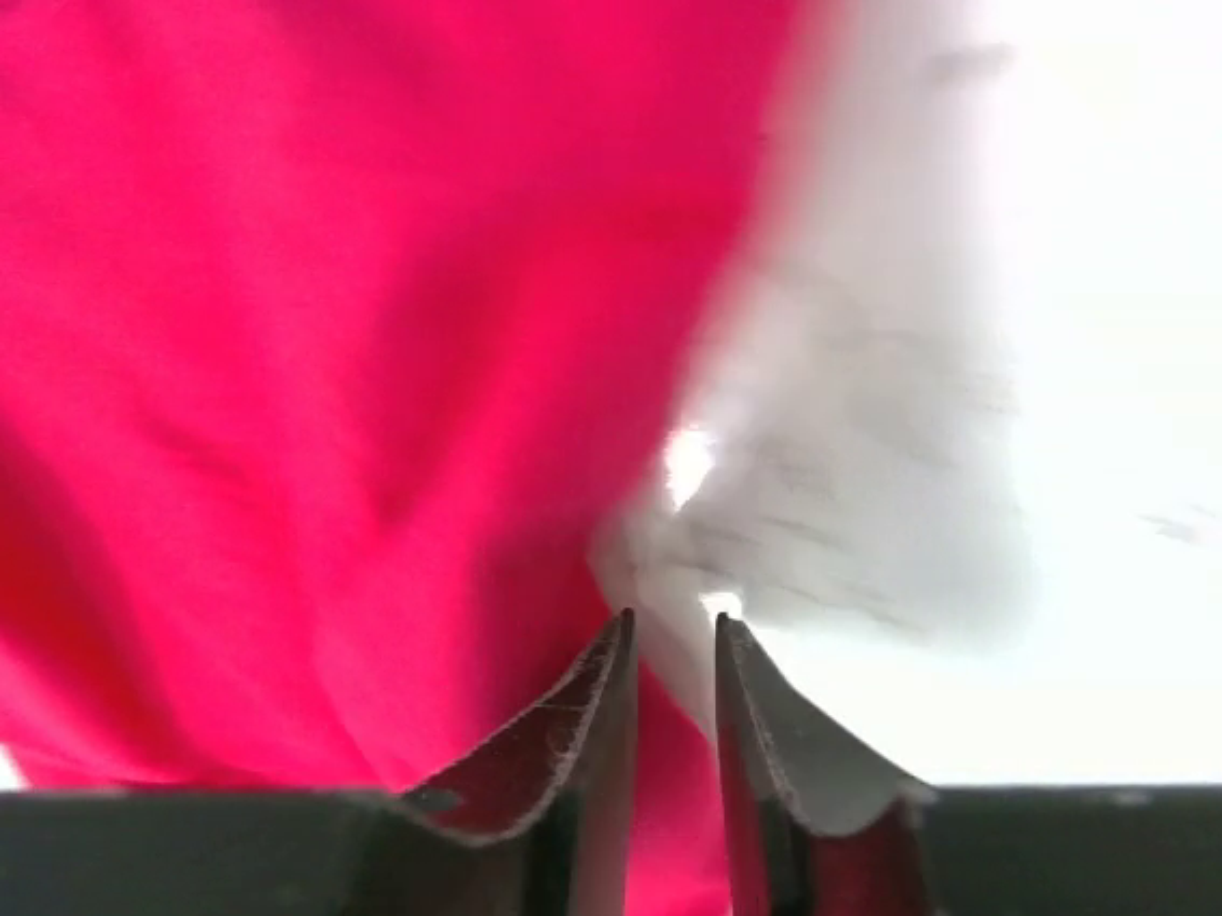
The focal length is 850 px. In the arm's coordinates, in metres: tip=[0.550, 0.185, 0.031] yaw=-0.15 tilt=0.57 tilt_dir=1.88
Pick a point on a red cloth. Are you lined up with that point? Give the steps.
Red cloth: pixel (356, 268)
Spot straight below the gripper: (688, 614)
Error right in the picture: about -0.050 m
Error up in the picture: about 0.062 m
Picture right, in the arm's axes = (cos(yaw), sin(yaw)) = (cos(-0.15), sin(-0.15)) = (0.989, -0.149)
Picture up, in the arm's axes = (-sin(yaw), cos(yaw)) = (0.149, 0.989)
Move = error right * picture right + error up * picture up = -0.050 * (0.989, -0.149) + 0.062 * (0.149, 0.989) = (-0.040, 0.069) m
Target = tip + move = (0.550, 0.185) + (-0.040, 0.069) = (0.510, 0.254) m
Distance to move = sqrt((-0.040)^2 + 0.069^2) = 0.080 m
Lined up (within 0.02 m)? 0.080 >= 0.02, so no
